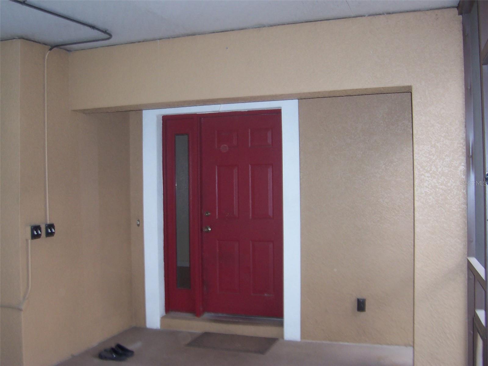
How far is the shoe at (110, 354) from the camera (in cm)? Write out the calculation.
Opposite edges: (97, 354), (127, 357)
Actual size across the view ≈ 25.2 cm
Apparent size = √((127 − 97)² + (357 − 354)²) = 30 px
Focal length ≈ 520 px
Distance from the camera = focal length × actual size / apparent size = 520 × 25.2 / 30 = 436.8 cm
